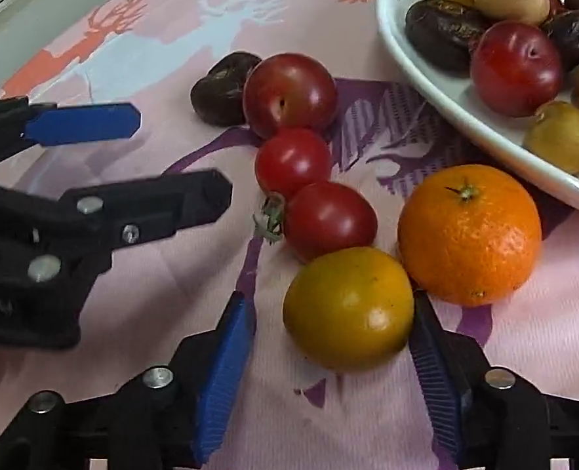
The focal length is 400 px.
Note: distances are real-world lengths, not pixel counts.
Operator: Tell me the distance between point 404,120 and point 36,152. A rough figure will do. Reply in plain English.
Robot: I'd say 22 centimeters.
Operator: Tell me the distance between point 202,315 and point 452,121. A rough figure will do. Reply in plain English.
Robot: I'd say 11 centimeters.
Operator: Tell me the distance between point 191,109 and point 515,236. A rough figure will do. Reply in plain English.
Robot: I'd say 18 centimeters.
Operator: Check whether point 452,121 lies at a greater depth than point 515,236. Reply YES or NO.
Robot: YES
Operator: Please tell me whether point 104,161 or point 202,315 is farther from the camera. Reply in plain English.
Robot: point 104,161
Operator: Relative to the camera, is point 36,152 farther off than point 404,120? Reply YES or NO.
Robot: YES
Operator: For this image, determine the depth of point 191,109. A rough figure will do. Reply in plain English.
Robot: About 21 centimeters from the camera.
